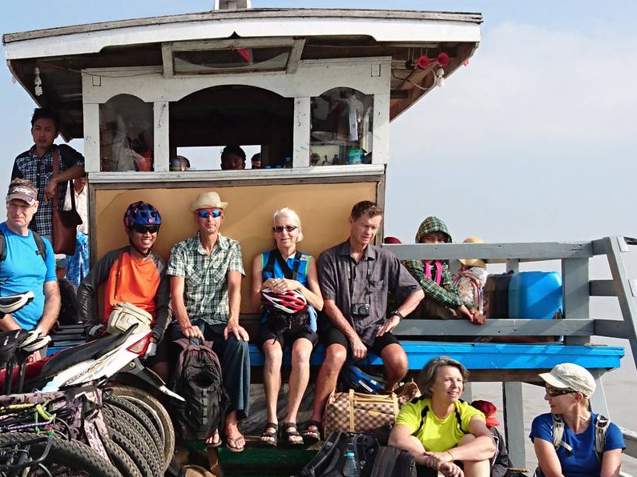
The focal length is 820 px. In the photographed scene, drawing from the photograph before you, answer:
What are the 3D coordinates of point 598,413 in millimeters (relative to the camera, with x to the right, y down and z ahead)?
(1738, 1115, 5491)

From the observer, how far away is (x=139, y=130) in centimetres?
680

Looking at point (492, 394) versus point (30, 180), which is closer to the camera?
point (30, 180)

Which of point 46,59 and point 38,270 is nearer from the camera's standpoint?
point 38,270

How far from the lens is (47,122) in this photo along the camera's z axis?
6.65 metres

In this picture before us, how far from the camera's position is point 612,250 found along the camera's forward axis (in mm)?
6192

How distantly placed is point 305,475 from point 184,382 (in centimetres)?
95

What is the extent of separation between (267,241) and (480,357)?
1743mm

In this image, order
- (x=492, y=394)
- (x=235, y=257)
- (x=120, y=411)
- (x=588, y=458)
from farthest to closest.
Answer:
(x=492, y=394) > (x=235, y=257) > (x=588, y=458) > (x=120, y=411)

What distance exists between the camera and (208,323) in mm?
5528

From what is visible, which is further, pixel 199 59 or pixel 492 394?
pixel 492 394

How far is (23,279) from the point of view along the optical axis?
5.04m

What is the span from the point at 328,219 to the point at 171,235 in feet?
3.88

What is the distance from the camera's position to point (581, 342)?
248 inches

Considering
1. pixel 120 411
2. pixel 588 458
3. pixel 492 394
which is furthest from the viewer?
pixel 492 394

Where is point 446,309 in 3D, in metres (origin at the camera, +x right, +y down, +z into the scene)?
(0.90, 0.52, 6.13)

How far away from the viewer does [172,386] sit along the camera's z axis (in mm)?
5129

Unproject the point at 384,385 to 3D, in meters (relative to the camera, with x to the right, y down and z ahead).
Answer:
(0.45, 1.04, 5.90)

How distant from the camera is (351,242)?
19.4 ft

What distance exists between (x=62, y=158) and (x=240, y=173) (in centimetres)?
161

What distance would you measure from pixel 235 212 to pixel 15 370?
109 inches

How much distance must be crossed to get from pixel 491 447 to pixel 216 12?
3.44 meters

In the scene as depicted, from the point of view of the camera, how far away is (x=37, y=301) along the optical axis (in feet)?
16.9
